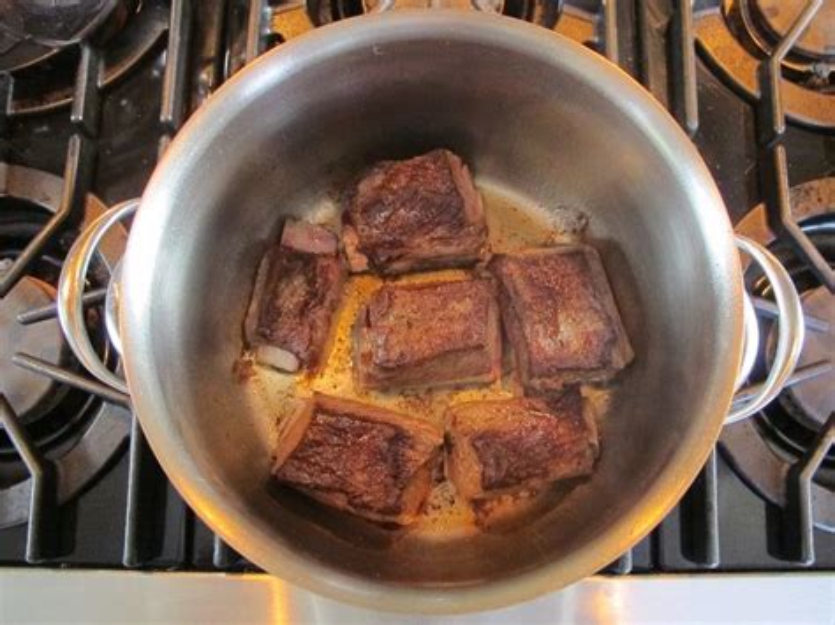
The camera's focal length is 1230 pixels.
* **the pot rim located at (379, 36) width (real) (millimetres):** 275
* **viewer distance to the pot rim located at (379, 36) (millimetres):** 576
* **the piece of seared meat located at (360, 458) span across (millimetres):** 53
* **the piece of seared meat located at (360, 458) depth (millimetres):** 603
